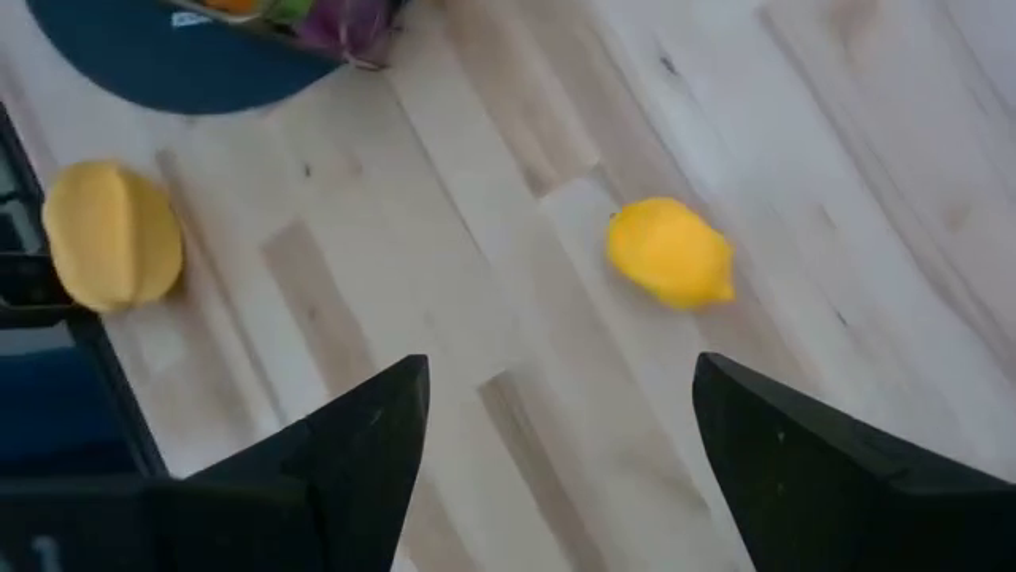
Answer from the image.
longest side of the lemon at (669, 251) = 0.070 metres
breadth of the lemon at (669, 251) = 0.043 metres
